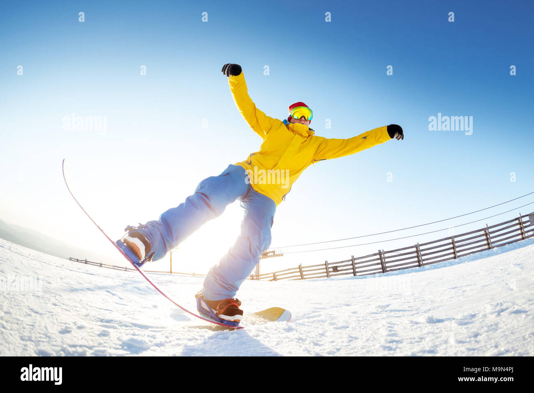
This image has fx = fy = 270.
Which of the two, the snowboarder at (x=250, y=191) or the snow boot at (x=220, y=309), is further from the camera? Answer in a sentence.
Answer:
In this photo, of the snowboarder at (x=250, y=191) and the snow boot at (x=220, y=309), the more distant one is the snowboarder.
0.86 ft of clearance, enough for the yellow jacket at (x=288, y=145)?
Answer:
no
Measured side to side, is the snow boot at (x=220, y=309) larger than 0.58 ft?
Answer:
no
